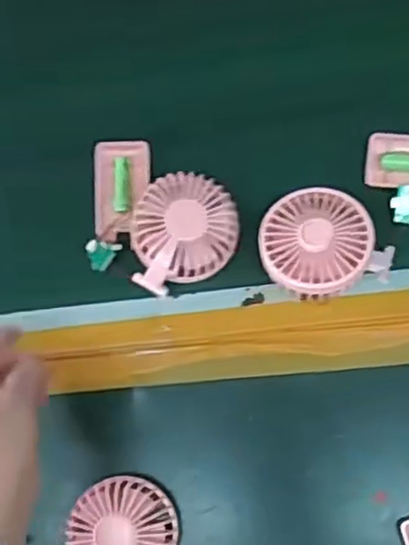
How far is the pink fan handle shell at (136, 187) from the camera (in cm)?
59.2
